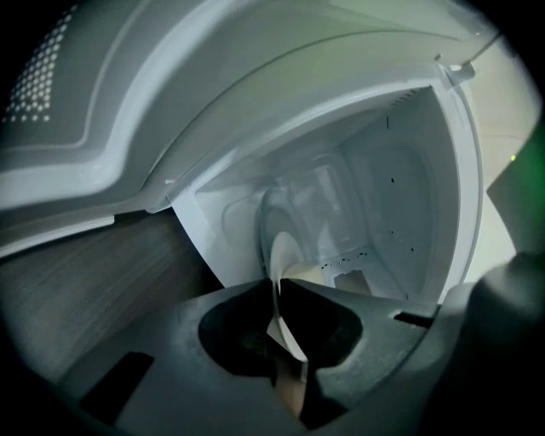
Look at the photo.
Of pixel (201, 283) and pixel (214, 171), the camera is closer to pixel (214, 171).
Looking through the camera, pixel (203, 251) is about 0.100 m away.
The z-distance from the camera to pixel (310, 157) is 0.264 m.
From where the picture was taken, pixel (328, 154) is about 0.265 m away.
Measured from the camera, the farther of pixel (153, 204) and pixel (235, 232) is pixel (235, 232).
The vector from pixel (328, 154) to pixel (153, 204) has a length of 0.313 m.
